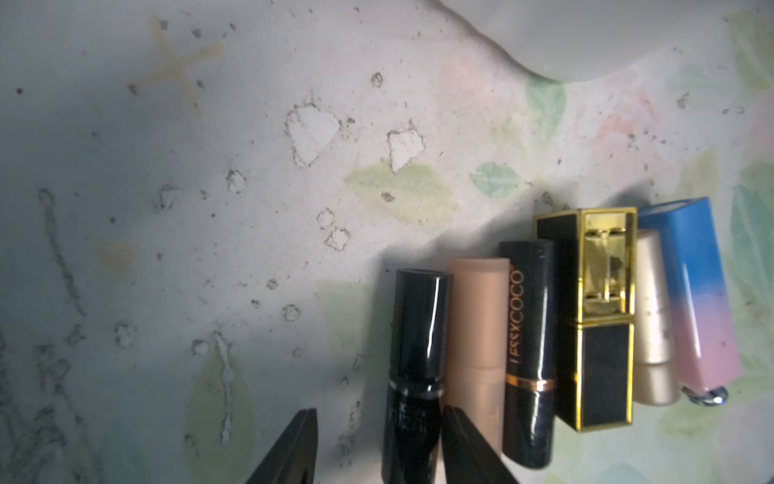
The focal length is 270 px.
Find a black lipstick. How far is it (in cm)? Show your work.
Pixel: (423, 288)
Edges: (389, 375), (443, 379)
Span in pixels = sqrt((443 - 389)**2 + (379 - 375)**2) = 54 px
Real span ~ 1.8 cm
Distance = focal length * real span / span in pixels = 270 * 1.8 / 54 = 9.0 cm
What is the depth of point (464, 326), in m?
0.094
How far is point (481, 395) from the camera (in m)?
0.095
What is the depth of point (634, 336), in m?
0.104
